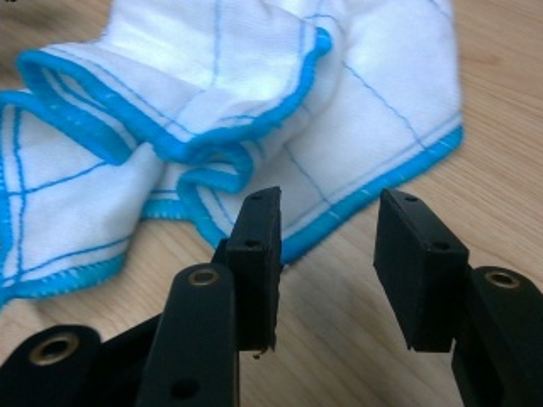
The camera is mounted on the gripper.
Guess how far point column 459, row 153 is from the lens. Approximately 5.8 inches.
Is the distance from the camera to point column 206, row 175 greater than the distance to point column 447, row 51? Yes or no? No.
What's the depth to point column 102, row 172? Roughly 5.4 inches.
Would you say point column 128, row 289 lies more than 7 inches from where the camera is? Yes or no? No.
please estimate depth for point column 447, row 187 Maybe 5.5 inches.
